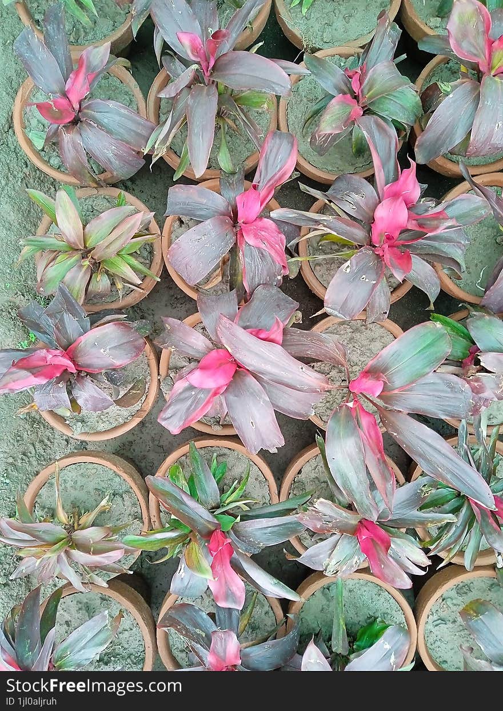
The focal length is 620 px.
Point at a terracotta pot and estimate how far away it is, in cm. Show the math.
Position in the image: (32, 149)
Edge pixels: (22, 148), (138, 90)
Size in pixels = sqrt((138 - 22)^2 + (148 - 90)^2) = 130 px
Actual size ≈ 24.0 cm
Depth = focal length * actual size / size in pixels = 620 * 24.0 / 130 = 114.5 cm
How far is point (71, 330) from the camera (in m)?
0.958
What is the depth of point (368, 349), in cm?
119.1
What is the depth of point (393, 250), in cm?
94.2
